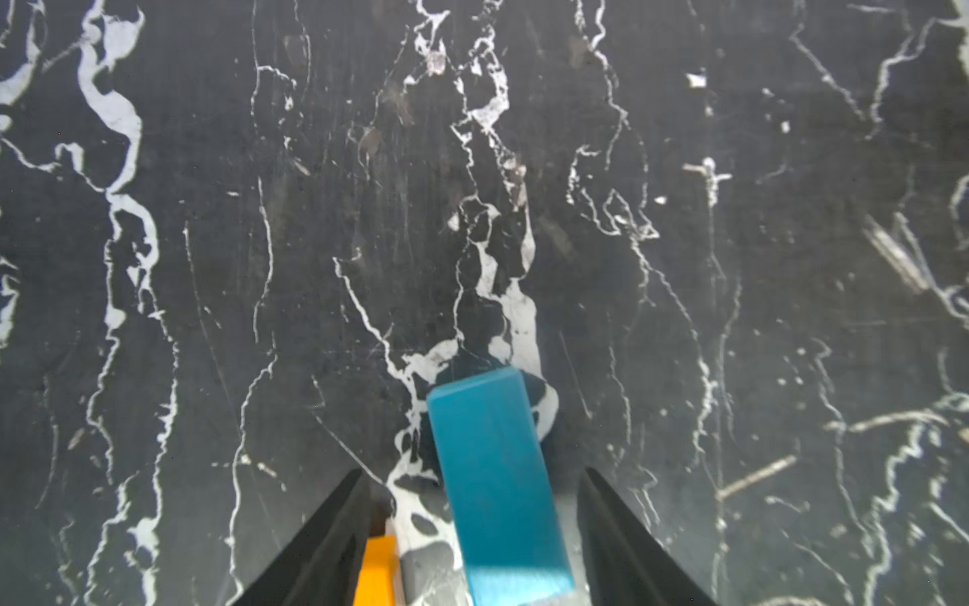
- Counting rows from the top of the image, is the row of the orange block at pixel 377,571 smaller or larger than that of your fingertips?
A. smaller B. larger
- B
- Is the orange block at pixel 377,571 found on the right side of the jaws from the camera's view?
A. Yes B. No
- B
